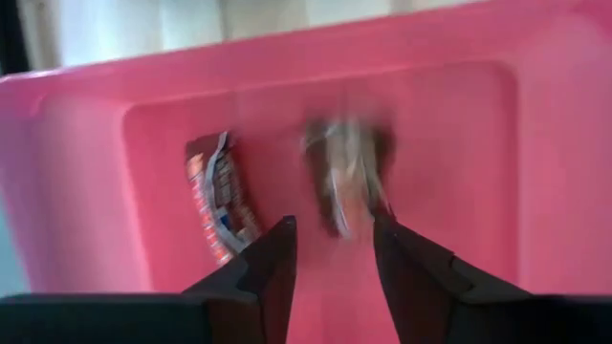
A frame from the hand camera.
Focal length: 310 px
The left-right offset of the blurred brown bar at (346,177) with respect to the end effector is 1.1 cm to the right.
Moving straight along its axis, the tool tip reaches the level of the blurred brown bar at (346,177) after 6.7 cm.
